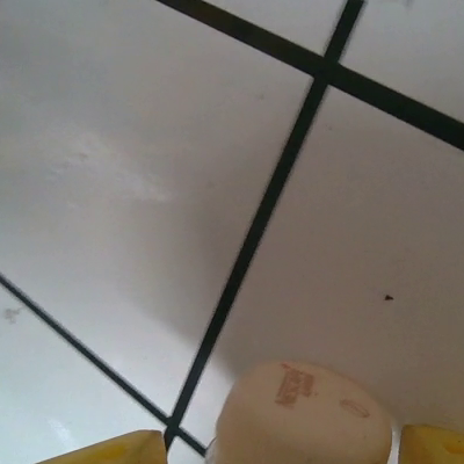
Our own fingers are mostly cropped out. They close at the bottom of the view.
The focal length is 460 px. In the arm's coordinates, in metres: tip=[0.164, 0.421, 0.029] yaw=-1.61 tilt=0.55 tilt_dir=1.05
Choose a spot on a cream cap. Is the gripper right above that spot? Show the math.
Cream cap: pixel (299, 447)
Where the gripper would land: (281, 452)
Offset right in the image ≈ 0.011 m
Offset up in the image ≈ 0.011 m
Image right, in the arm's axes = (cos(yaw), sin(yaw)) = (cos(-1.61), sin(-1.61)) = (-0.039, -0.999)
Image up, in the arm's axes = (-sin(yaw), cos(yaw)) = (0.999, -0.039)
Move = offset right × image right + offset up × image up = 0.011 × (-0.039, -0.999) + 0.011 × (0.999, -0.039) = (0.011, -0.011) m
New position = tip + move = (0.164, 0.421) + (0.011, -0.011) = (0.175, 0.410) m
Distance to move = √(0.011² + (-0.011)²) = 0.016 m
Lined up (within 0.02 m)? 0.016 < 0.02, so yes
